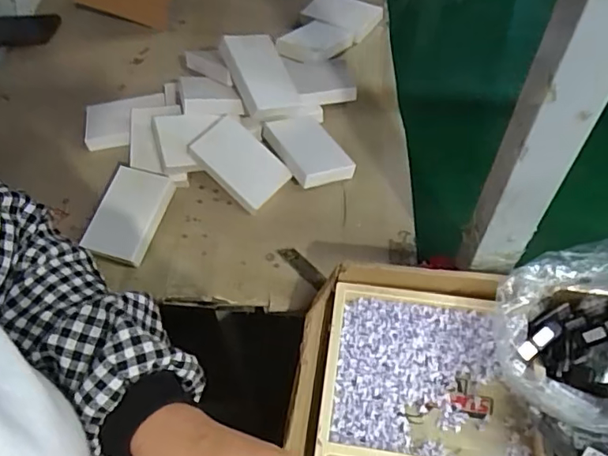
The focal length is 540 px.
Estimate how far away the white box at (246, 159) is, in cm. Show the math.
Opposite edges: (206, 130), (272, 196)
Actual span ~ 11.5 cm
Span in pixels = sqrt((272 - 206)**2 + (196 - 130)**2) = 93 px
Distance from the camera = focal length * actual span / span in pixels = 540 * 11.5 / 93 = 66.8 cm
